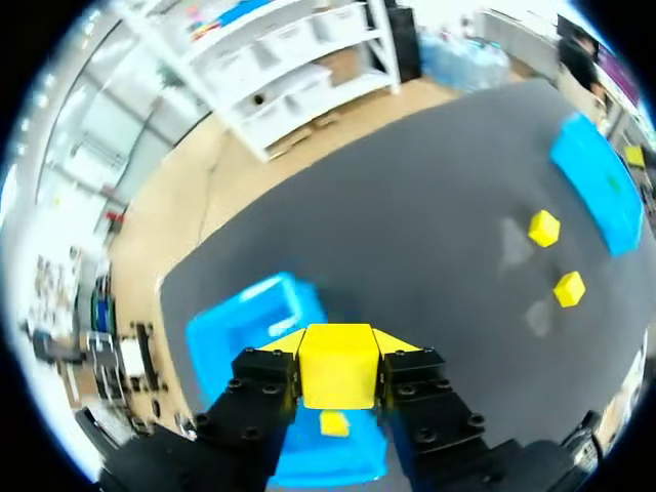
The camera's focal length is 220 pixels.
Input: Tell me the distance from the viewpoint to the yellow cube near <336, 377>. Answer in inches.
Output: around 3.3 in
Input: Depth check: which is nearer the camera, pixel <355, 281> or pixel <362, 139>?
Output: pixel <355, 281>
Input: How much more distant than pixel <484, 366> is pixel <175, 251> in inches?
Output: around 46.8 in
Input: Straight-line distance, pixel <292, 132> to the yellow cube near <336, 377> in inches?
Output: around 61.0 in
Input: Is pixel <292, 132> farther from the camera than pixel <350, 297>?
Output: yes
Input: From the camera, how far is pixel <188, 133> in inches?
Output: around 78.8 in
